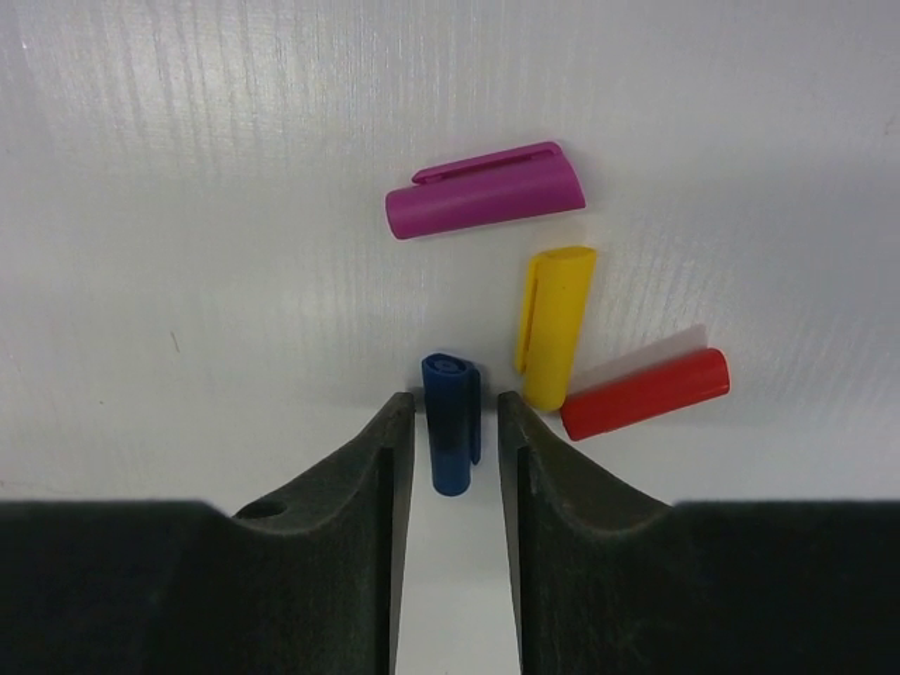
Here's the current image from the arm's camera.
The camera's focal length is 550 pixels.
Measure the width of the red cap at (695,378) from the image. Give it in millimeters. 11 millimeters
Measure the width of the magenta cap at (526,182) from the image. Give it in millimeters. 14 millimeters
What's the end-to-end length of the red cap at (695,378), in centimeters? 4.2 centimeters
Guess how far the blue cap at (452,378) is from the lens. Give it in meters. 0.136 meters
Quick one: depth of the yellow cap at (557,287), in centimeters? 12.3 centimeters
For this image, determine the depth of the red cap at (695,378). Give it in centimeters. 13.4 centimeters
